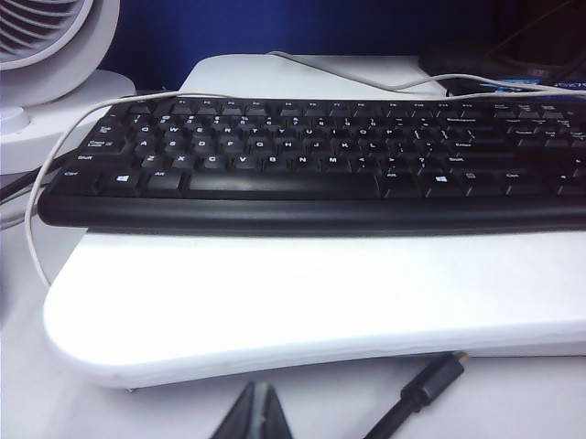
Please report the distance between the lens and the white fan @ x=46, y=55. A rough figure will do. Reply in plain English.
Roughly 37 centimetres.
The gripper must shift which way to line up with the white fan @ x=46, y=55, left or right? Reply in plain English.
I'd say left.
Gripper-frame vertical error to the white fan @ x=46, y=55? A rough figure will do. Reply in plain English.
That's 3 centimetres up, gripper frame.
